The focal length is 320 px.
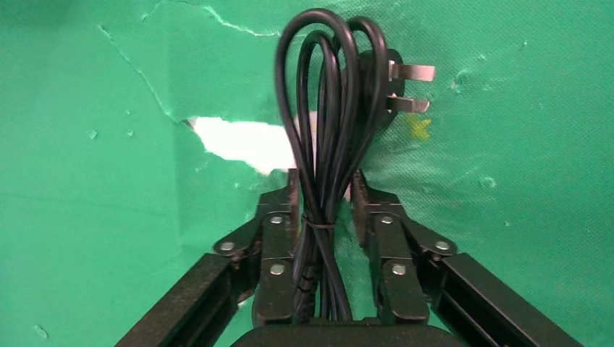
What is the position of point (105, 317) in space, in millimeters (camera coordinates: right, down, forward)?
(-153, 106, 236)

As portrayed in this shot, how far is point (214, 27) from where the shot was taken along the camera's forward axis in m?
0.18

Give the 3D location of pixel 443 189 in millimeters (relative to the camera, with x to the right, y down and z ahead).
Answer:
(70, 6, 163)

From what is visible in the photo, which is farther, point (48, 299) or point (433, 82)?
point (48, 299)

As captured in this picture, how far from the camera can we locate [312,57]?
0.538 ft

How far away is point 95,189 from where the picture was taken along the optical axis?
22.0 centimetres

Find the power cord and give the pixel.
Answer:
(327, 108)

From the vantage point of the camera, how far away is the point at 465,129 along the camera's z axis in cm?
15.7

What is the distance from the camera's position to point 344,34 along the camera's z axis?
0.12 meters

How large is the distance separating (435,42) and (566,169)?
0.09m

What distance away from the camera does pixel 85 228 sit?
227mm

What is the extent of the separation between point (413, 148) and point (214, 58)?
0.12 m

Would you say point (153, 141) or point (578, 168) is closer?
point (578, 168)

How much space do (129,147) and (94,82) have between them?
4.9cm

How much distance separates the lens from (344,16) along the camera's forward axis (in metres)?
0.16

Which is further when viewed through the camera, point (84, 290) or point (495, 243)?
point (84, 290)

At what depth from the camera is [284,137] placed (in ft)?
0.59

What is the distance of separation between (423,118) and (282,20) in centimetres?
9.1
